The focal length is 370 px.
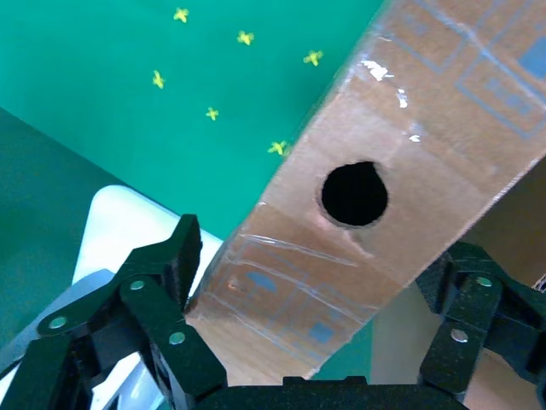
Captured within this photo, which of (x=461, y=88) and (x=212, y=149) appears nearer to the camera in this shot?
(x=461, y=88)

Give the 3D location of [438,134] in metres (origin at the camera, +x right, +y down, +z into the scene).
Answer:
(0.041, -0.017, 0.091)

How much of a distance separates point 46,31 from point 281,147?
25.2 cm

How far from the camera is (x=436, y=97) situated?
8.8 cm

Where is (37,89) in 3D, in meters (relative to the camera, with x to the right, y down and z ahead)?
(-0.246, -0.121, 0.393)

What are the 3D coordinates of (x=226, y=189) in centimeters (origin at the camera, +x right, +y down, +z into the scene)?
(-4.8, -1.6, 38.6)

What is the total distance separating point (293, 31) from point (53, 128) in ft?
0.932

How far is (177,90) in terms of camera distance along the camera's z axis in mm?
351

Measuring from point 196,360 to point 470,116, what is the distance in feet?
0.277

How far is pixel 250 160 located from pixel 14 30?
0.265 meters

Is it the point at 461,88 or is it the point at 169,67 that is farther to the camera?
the point at 169,67

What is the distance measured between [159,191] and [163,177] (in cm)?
1.9

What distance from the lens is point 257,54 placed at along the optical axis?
0.319 metres

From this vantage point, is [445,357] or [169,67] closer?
[445,357]

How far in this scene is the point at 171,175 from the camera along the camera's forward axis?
0.395 metres

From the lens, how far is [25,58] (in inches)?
14.96

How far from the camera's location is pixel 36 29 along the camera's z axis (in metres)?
0.363

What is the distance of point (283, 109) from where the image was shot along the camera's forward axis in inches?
13.24

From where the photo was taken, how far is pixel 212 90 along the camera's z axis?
1.128 ft

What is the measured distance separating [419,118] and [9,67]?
1.470 ft

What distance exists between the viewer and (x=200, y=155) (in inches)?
14.80
